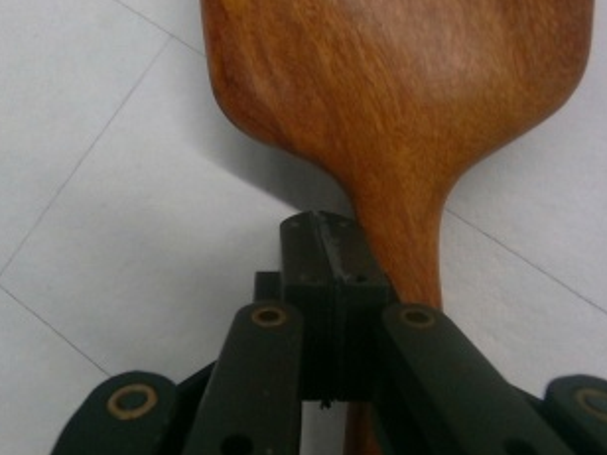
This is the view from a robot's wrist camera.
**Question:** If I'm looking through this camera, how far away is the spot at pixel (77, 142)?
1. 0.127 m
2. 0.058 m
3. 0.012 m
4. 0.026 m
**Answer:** 1

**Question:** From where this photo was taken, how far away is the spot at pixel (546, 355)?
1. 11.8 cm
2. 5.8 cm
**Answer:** 1

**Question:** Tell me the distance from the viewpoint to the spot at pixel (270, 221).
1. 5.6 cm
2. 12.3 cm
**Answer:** 2

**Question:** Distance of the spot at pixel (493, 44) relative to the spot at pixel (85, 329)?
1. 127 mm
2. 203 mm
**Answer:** 1

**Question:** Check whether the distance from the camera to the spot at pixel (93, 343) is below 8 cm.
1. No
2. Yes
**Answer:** 1

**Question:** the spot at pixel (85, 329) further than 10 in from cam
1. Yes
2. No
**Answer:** 2

